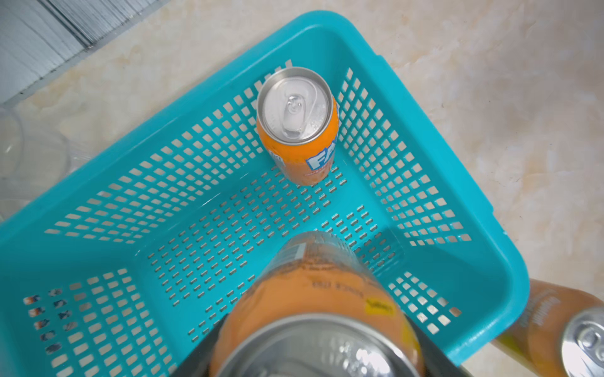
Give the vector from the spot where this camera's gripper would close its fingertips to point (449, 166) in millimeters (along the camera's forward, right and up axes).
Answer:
(54, 99, 73)

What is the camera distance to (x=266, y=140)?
0.499ft

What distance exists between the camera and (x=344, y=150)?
245 millimetres

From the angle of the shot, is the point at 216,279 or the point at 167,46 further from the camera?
the point at 167,46

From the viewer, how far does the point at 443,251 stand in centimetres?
19.1

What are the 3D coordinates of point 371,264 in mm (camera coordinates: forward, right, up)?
(243, 72, -70)

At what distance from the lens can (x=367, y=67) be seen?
157 millimetres

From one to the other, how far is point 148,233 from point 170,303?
0.082 metres

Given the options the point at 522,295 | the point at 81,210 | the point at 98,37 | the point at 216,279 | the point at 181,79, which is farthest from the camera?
the point at 98,37

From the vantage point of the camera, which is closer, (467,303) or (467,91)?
(467,303)

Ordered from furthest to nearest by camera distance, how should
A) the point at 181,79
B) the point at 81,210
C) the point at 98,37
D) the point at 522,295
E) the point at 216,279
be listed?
1. the point at 98,37
2. the point at 181,79
3. the point at 216,279
4. the point at 81,210
5. the point at 522,295

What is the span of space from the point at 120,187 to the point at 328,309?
0.726 feet

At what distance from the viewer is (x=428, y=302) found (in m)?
0.182

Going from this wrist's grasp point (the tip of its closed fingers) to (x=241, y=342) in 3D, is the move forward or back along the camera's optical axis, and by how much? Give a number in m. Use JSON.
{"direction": "back", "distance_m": 0.042}

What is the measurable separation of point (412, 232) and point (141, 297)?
1.010 feet

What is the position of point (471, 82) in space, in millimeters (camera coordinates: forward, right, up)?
(261, 200, 136)

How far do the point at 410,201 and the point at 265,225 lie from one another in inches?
6.33

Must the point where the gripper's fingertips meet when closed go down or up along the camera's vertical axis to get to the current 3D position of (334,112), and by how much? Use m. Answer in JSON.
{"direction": "up", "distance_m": 0.108}

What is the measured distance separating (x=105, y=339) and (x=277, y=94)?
269mm

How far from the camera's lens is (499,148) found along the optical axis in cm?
25.4

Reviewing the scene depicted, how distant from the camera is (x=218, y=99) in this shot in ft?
0.559

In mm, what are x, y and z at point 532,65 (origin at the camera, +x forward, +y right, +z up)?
(261, 275, 157)

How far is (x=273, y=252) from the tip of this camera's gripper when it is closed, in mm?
159

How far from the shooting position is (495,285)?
15.1cm

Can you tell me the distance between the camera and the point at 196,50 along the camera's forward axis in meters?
0.279

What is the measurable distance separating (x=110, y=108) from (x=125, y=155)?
0.589 feet

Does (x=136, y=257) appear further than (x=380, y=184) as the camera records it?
Yes
